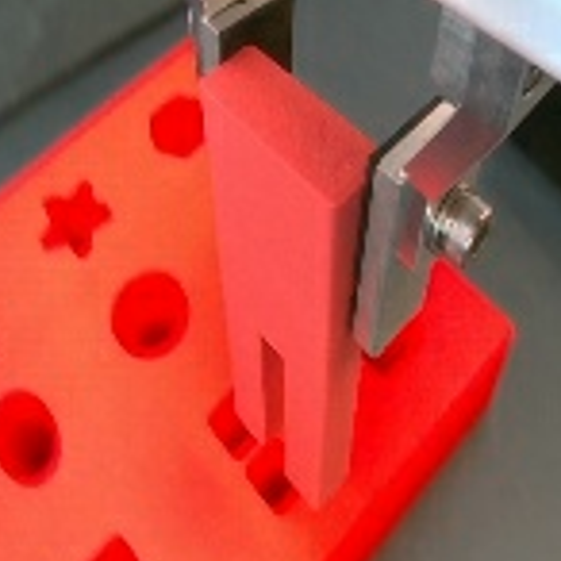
Question: From this vantage point, how far off is the spot at (470, 520)?
Answer: approximately 27.5 cm

Question: Report the depth value at the spot at (447, 559).
Answer: approximately 26.7 cm

Question: Camera distance of the spot at (486, 94)?
Answer: approximately 11.2 cm

Question: what is distance of the spot at (144, 463) to the camera
Answer: approximately 24.6 cm

Question: Which is the more distant of the spot at (382, 267) and the spot at (293, 436)?
Answer: the spot at (293, 436)

Question: From the camera, how far is the spot at (101, 21)?
Answer: approximately 44.9 cm

